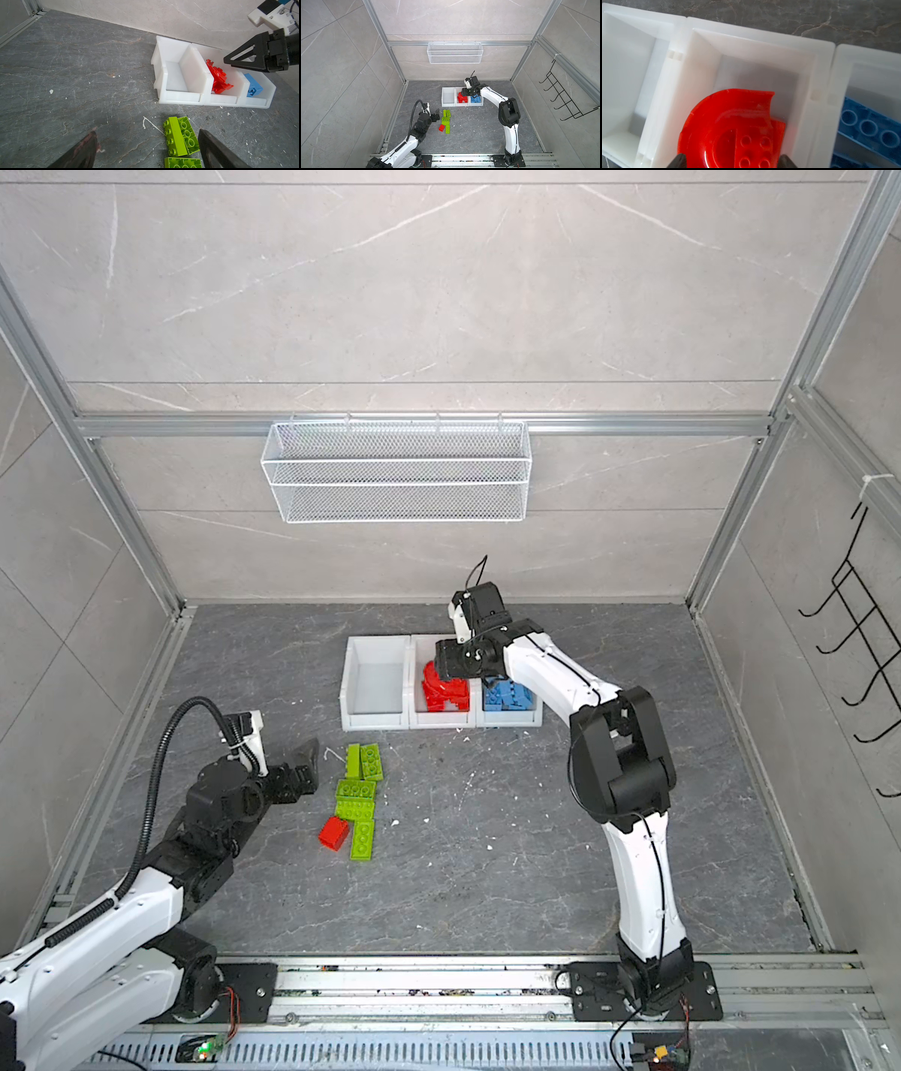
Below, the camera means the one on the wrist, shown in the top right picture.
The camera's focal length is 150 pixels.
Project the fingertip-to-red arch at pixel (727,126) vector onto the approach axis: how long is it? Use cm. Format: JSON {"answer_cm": 3.4}
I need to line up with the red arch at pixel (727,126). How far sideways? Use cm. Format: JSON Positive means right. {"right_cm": -0.4}
